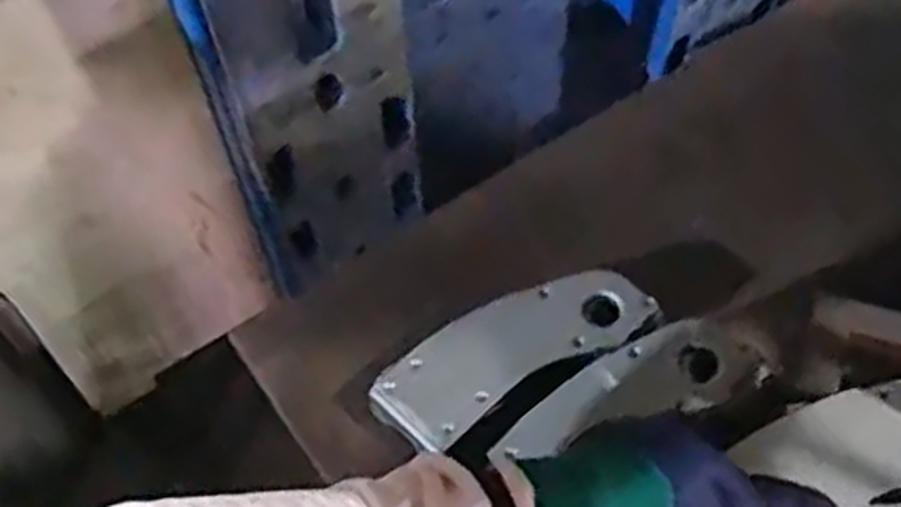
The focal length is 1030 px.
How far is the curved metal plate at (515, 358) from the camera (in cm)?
64.9
